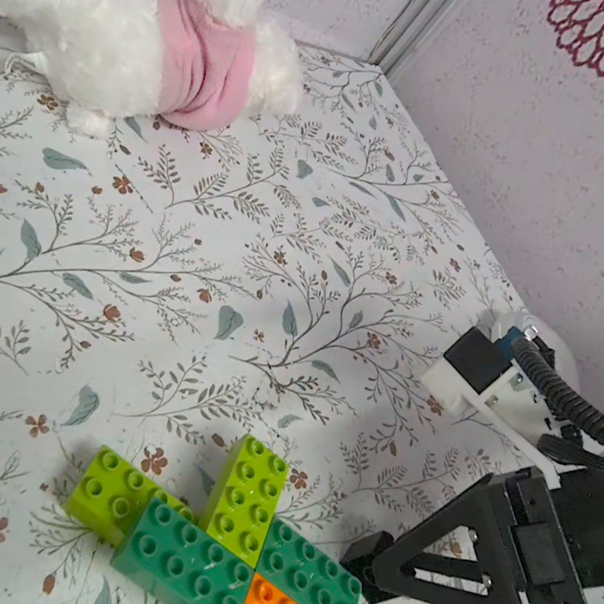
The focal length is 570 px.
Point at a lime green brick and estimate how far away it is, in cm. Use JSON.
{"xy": [246, 495], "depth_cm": 30.9}
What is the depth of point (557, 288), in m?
0.718
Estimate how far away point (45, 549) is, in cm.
28.3
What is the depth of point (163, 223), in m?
0.433
